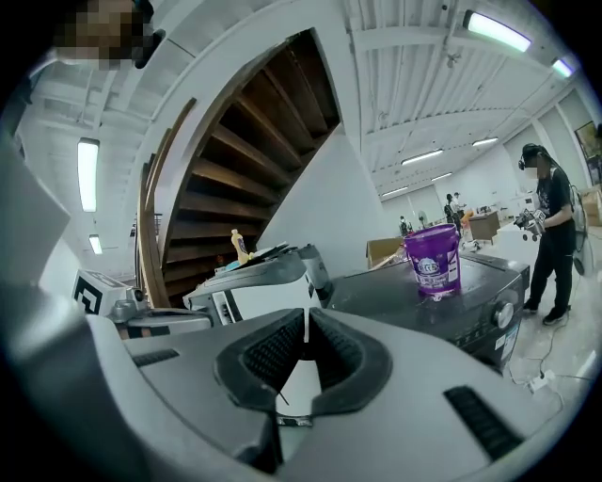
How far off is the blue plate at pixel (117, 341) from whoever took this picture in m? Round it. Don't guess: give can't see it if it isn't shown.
can't see it
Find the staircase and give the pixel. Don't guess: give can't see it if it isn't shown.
(245, 159)
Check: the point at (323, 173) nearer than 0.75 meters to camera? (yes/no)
no
